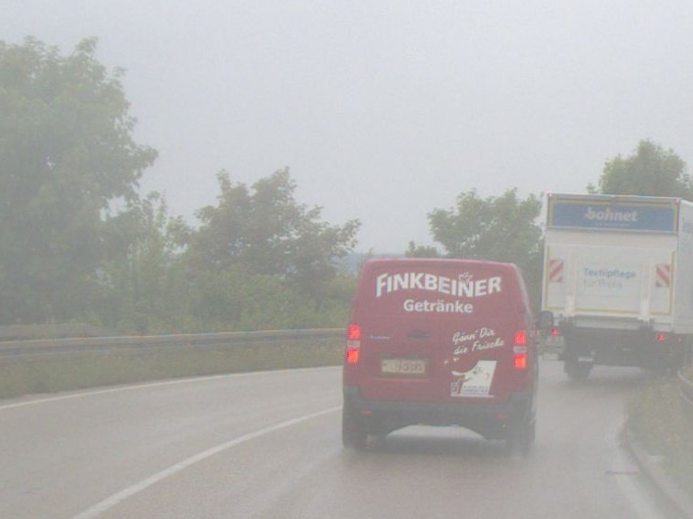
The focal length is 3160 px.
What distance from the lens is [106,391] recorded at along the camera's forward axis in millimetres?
45377

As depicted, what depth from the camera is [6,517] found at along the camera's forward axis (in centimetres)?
2167

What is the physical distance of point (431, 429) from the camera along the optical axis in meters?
29.9

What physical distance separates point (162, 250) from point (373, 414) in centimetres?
2850

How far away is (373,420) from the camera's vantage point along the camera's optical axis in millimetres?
29743

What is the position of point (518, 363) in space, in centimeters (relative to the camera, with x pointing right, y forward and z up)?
(163, 2982, -97)

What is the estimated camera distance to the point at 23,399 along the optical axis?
40.2 m

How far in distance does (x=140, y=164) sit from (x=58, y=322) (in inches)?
128

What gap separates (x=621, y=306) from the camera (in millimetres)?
58546

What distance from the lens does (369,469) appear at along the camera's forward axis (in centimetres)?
2976

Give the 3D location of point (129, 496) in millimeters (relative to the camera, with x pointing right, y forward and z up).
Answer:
(-1686, 24509, -1832)

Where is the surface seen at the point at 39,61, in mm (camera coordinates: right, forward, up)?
(-5686, 58656, 3656)

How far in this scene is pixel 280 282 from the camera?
74.1 meters

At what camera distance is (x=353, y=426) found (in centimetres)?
3003
